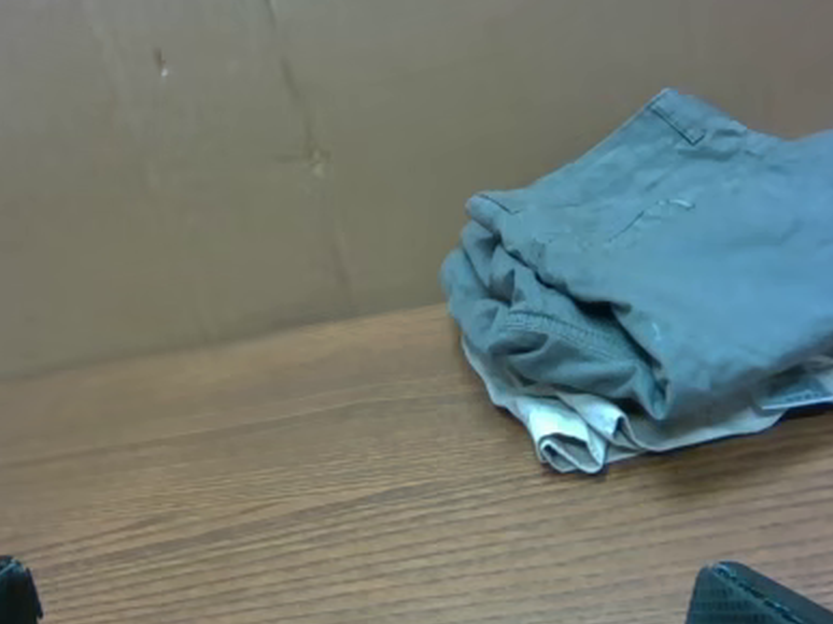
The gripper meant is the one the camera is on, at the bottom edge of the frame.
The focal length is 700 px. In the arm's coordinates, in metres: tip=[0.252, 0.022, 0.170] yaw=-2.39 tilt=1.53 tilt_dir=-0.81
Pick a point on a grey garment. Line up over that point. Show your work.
Grey garment: at (737, 237)
Going straight down, the gripper lands: below the picture
Offset right in the picture ≈ 0.195 m
Offset up in the picture ≈ 0.314 m
Picture right, in the arm's axes = (cos(yaw), sin(yaw)) = (cos(-2.39), sin(-2.39)) = (-0.731, -0.683)
Picture up, in the arm's axes = (-sin(yaw), cos(yaw)) = (0.683, -0.731)
Move = offset right × picture right + offset up × picture up = 0.195 × (-0.731, -0.683) + 0.314 × (0.683, -0.731) = (0.072, -0.363) m
Target = tip + move = (0.252, 0.022) + (0.072, -0.363) = (0.324, -0.341) m
Length of the move = √(0.072² + (-0.363)²) = 0.370 m
Lined up already (within 0.02 m)? 0.370 ≥ 0.02, so no
